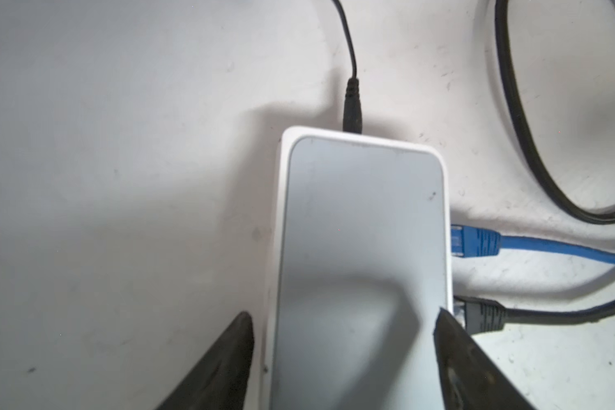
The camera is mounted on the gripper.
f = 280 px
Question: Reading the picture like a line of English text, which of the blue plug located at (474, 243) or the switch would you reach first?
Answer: the switch

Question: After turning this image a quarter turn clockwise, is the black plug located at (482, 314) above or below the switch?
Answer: below

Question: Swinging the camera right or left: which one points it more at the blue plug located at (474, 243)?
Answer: right

